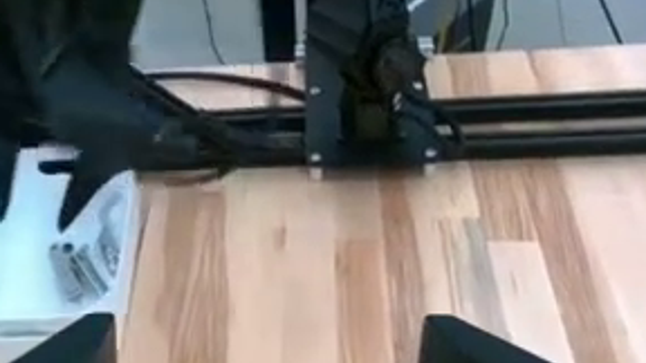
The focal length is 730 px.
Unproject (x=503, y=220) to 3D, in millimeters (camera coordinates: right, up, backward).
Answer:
(157, -36, -685)

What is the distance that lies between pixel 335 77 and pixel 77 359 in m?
0.731

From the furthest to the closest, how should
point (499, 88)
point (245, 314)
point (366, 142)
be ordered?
point (499, 88), point (366, 142), point (245, 314)

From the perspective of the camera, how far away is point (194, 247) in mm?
665

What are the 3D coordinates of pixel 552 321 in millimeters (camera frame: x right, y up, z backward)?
(177, -111, -604)

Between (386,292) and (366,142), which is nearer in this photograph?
(386,292)

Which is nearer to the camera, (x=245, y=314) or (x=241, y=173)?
(x=245, y=314)

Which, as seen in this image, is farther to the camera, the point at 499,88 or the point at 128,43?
the point at 499,88

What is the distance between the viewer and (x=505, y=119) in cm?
77.5

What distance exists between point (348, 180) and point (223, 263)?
15.6 centimetres

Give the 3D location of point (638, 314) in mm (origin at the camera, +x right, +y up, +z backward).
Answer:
(242, -106, -610)

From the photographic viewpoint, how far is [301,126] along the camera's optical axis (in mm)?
774

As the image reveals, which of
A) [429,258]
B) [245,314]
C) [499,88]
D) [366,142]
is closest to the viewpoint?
[245,314]

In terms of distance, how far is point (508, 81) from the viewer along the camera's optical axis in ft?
2.728

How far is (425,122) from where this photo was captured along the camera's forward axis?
2.425ft

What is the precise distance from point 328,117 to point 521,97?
7.80 inches

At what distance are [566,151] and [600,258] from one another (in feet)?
0.432

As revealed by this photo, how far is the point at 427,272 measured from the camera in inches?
25.26

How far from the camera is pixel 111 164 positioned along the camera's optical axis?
488 millimetres

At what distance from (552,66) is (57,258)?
1.855 feet

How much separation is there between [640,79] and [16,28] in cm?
65.6

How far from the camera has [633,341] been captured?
1.938ft

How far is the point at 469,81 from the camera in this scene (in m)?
0.834
